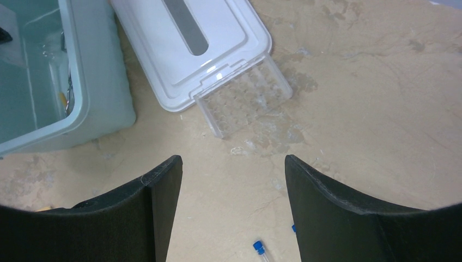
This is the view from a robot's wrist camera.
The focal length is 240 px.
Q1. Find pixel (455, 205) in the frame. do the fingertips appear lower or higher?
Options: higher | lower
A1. higher

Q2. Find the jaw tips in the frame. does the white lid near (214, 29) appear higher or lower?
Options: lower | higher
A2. higher

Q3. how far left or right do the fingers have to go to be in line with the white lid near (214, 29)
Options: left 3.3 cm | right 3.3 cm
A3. left 3.3 cm

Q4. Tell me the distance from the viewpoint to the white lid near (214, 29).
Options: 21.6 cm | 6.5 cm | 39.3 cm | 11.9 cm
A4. 39.3 cm

